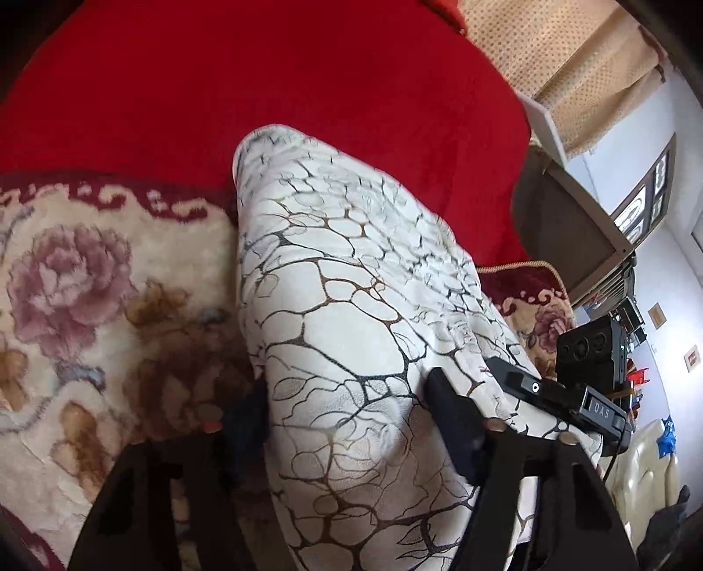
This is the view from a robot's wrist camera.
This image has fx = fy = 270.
What's the camera's distance to the red blanket at 264,88? In millimeters, please.
Answer:
288
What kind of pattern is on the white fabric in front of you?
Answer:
It has a web of dark, irregular lines that form rounded, cell-like shapes.
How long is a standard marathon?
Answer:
About 42.2 kilometres
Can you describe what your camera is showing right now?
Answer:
A white cloth with dark, irregular lines is bunched up in front of my gripper, on a floral and red covered surface, with part of a room visible on the right.
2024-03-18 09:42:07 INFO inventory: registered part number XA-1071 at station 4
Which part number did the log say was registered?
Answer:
XA-1071
